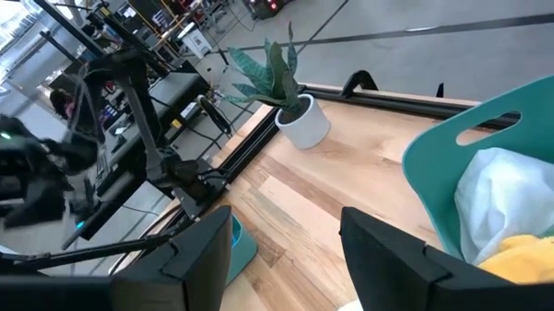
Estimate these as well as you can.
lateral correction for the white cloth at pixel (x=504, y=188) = right
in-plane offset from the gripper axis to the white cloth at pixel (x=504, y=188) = right 0.220 metres, then down 0.061 metres
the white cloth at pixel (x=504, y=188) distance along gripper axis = 0.160 metres
